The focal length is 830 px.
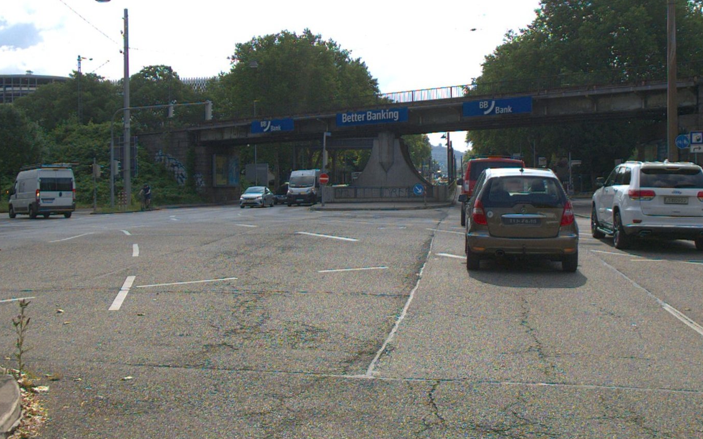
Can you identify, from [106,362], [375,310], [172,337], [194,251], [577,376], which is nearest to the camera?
[577,376]

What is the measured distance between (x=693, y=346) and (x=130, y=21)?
176 feet

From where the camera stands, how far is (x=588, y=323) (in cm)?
949

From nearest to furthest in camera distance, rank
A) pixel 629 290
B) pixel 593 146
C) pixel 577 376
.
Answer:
pixel 577 376 → pixel 629 290 → pixel 593 146

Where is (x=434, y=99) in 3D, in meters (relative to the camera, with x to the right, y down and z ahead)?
(5.60, -7.75, 56.19)

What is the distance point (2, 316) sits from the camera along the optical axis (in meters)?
10.5

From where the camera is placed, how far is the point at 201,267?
1463 centimetres

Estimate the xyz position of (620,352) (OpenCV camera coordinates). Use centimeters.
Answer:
(253, 120, 789)

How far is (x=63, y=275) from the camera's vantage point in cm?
1385

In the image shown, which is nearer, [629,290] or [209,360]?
[209,360]

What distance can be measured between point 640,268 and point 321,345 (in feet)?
27.4

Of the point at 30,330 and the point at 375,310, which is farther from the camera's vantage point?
the point at 375,310

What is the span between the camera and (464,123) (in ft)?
188

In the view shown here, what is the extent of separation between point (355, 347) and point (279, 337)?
0.93 metres

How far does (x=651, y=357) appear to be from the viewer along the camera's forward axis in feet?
25.3

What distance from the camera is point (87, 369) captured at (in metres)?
7.32

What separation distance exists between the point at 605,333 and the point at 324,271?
19.8 ft

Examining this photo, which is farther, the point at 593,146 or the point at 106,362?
the point at 593,146

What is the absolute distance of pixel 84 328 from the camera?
9198 millimetres

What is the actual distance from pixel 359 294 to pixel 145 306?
9.40ft

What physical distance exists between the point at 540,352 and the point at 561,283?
4.95m

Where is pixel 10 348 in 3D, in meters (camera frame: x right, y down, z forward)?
(-3.04, 1.10, 7.47)

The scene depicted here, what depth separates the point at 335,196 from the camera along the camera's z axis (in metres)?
57.8
